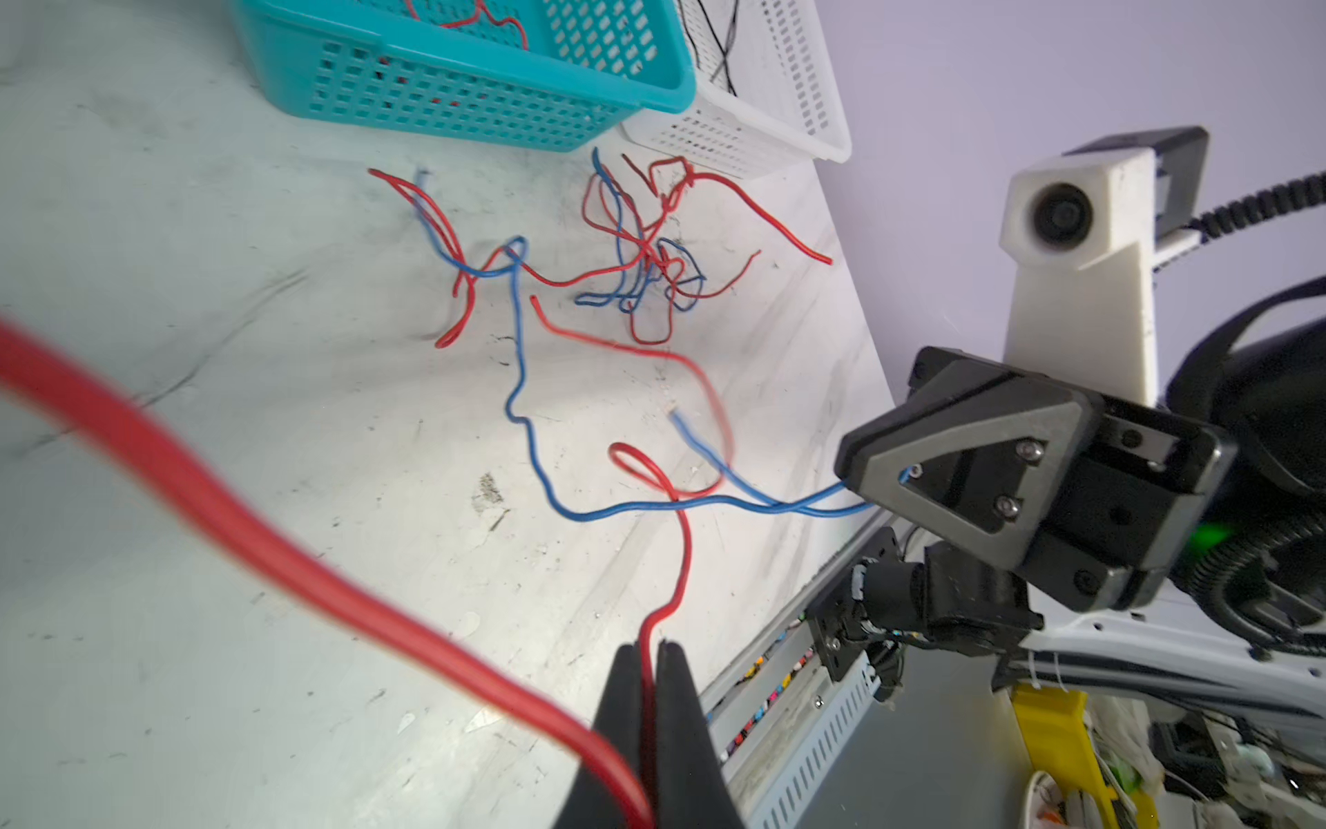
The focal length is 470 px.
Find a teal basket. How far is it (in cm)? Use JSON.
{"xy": [361, 64], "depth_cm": 21.8}
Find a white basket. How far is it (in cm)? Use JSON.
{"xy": [775, 125], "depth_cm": 38.9}
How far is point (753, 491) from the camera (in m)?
0.432
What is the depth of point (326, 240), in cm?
25.3
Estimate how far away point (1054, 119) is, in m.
0.540
